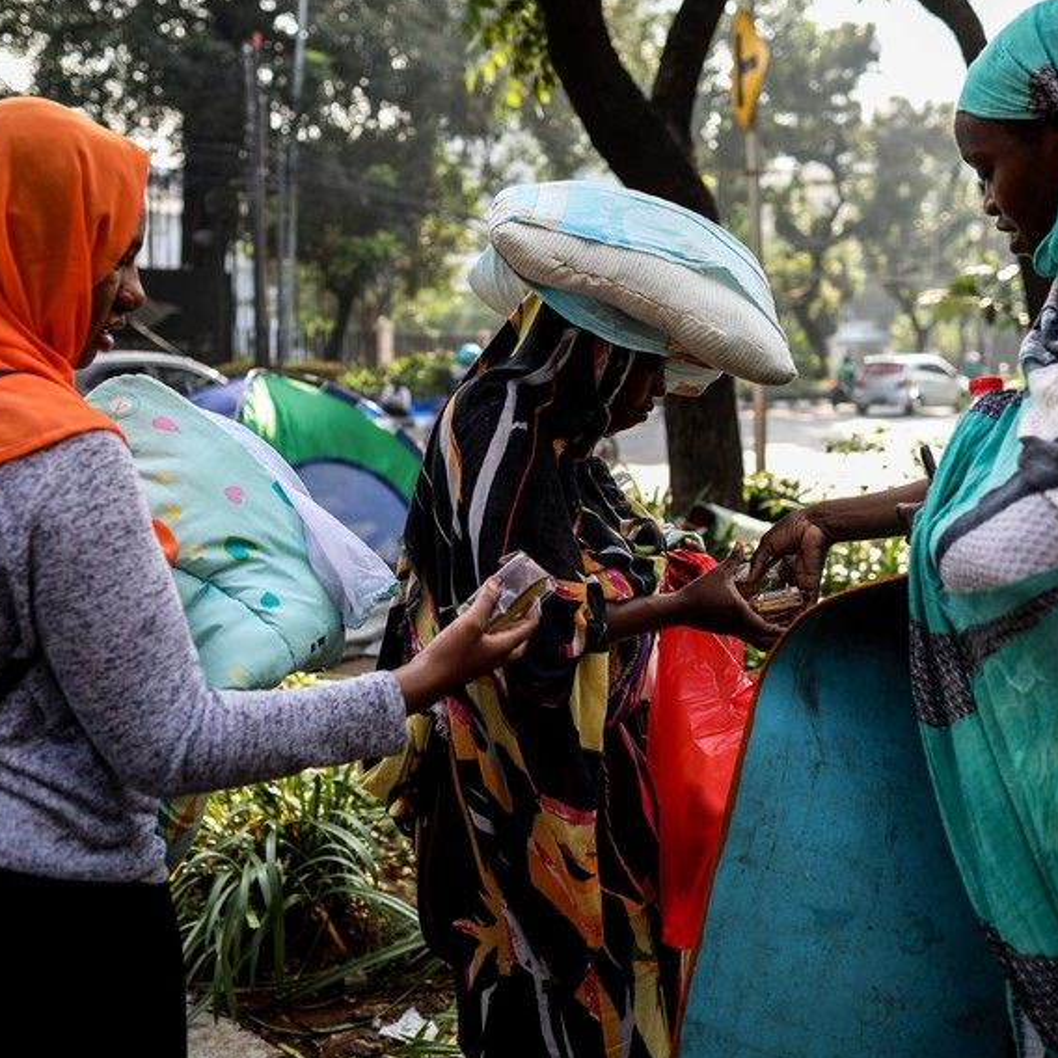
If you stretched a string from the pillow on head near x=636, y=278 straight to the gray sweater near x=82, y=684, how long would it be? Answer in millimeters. 735 mm
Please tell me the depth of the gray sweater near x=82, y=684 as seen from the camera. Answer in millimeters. 1470 mm
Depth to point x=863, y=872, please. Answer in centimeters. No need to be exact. 168 cm
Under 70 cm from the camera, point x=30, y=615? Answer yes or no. no
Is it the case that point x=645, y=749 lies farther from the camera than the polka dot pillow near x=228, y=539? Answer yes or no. yes
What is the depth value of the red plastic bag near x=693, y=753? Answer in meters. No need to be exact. 2.02 m
